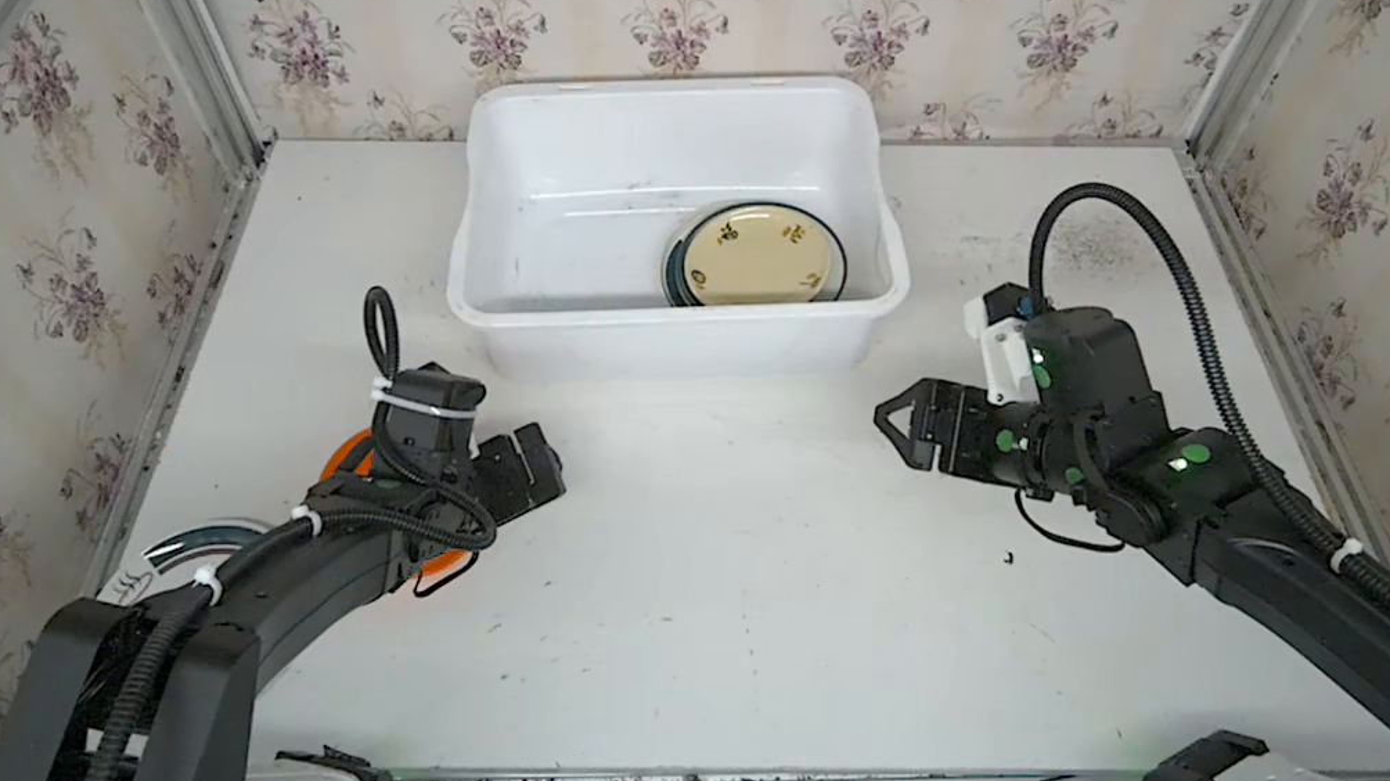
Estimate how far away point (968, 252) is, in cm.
114.3
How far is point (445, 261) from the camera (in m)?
0.93
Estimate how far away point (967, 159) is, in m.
1.27
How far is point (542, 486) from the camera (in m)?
0.84
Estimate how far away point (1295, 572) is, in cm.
52.1
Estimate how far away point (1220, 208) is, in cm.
125.6
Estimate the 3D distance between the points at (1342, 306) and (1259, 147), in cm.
23.6
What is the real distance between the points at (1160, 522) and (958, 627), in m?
0.34
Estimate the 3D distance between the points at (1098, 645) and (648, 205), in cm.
63.7
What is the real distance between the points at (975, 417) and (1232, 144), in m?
0.75
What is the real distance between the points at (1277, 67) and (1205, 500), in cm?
79.3
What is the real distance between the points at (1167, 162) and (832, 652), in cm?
75.3
